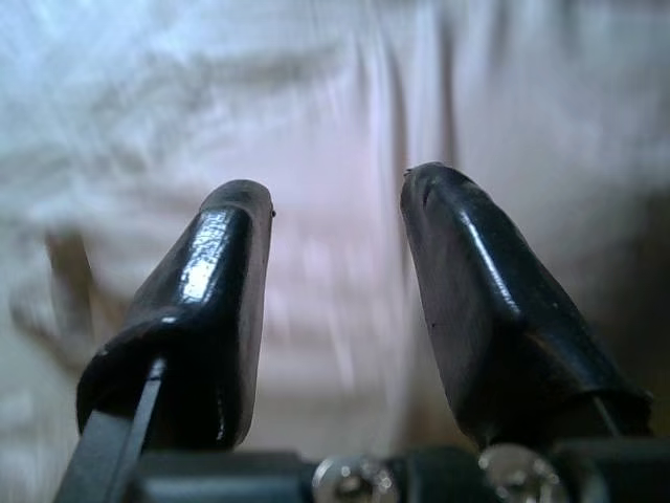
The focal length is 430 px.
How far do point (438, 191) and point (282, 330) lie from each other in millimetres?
175

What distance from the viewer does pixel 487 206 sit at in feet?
0.237

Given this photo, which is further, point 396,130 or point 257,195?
point 396,130

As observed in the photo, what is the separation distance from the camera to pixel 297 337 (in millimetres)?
232

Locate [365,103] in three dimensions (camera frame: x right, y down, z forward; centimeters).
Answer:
(2.9, -12.4, 35.6)

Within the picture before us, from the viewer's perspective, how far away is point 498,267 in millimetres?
60

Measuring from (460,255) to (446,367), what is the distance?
0.84 inches

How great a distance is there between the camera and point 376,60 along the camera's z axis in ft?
1.274

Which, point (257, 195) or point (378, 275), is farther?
point (378, 275)

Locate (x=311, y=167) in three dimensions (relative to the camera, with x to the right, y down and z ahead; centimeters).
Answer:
(-1.5, -6.2, 32.1)

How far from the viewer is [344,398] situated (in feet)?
0.675

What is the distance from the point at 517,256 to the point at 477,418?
0.086ft

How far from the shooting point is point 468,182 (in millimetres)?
81

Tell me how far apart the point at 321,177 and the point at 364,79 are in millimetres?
127

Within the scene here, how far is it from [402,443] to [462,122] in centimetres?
22.7

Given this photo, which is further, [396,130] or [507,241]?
[396,130]

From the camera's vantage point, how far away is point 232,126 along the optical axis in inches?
14.84

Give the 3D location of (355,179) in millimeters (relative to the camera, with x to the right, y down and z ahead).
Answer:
(17, -49, 299)

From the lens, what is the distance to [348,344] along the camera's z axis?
219 mm

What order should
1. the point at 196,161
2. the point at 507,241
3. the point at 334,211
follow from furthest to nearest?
the point at 196,161
the point at 334,211
the point at 507,241

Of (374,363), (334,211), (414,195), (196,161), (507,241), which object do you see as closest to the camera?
(507,241)

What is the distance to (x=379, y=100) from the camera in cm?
35.3

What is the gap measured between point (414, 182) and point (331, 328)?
0.483ft
